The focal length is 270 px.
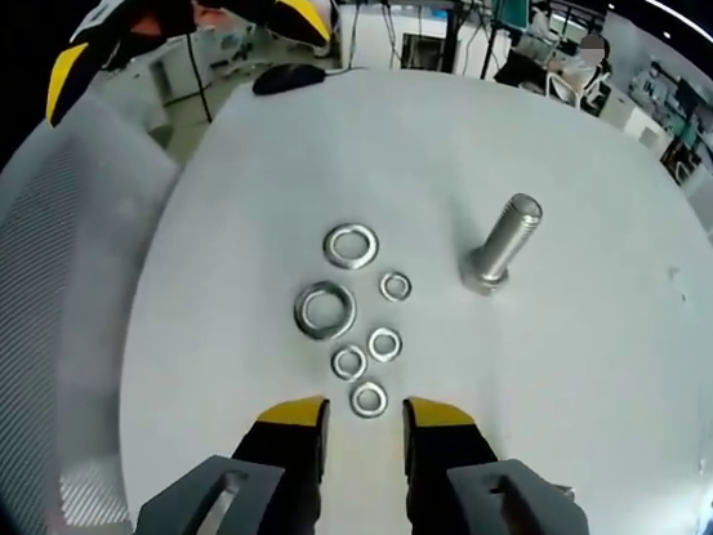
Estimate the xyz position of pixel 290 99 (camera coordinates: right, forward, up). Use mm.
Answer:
(-88, 314, 229)

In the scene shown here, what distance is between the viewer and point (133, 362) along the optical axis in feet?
0.43

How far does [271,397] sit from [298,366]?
2.3 cm

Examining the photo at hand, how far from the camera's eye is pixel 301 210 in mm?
197

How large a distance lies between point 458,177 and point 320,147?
13.0 cm

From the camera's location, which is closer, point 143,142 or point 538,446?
point 538,446

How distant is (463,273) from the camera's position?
0.16 m

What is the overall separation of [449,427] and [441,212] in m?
0.15

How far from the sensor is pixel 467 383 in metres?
0.13

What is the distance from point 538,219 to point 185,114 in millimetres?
3018

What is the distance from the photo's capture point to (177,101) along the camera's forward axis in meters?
2.31

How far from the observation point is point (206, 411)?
0.12 metres

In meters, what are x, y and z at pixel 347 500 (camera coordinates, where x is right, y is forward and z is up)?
(-0.004, 0.098, -0.114)

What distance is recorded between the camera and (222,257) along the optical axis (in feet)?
0.58

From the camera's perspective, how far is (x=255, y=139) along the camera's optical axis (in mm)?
258

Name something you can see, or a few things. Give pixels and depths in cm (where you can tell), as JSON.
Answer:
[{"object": "white table", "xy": [601, 392]}, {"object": "large upright steel bolt", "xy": [500, 241], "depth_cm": 12.8}]

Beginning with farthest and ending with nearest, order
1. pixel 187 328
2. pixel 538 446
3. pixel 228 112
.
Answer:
pixel 228 112 > pixel 187 328 > pixel 538 446

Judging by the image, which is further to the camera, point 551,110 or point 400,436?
point 551,110
